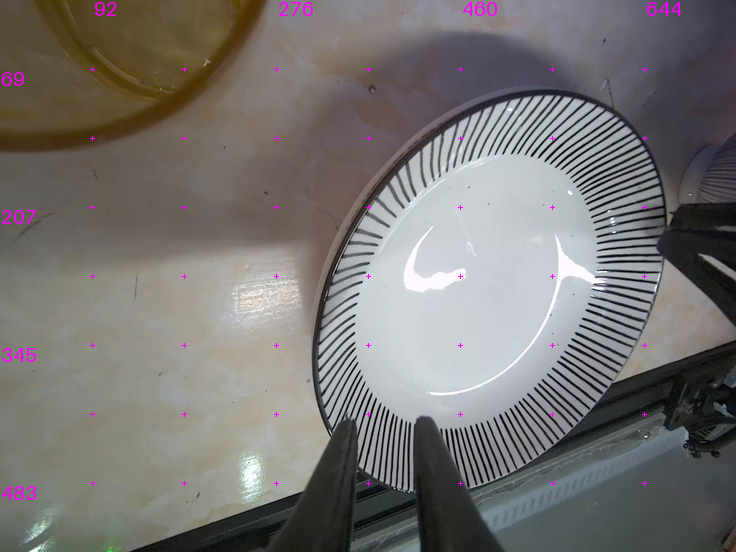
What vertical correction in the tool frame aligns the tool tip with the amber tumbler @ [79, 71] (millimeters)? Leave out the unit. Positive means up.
+96
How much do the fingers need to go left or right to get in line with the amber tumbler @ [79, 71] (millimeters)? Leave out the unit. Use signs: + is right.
-106
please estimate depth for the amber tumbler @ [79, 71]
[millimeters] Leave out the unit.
109
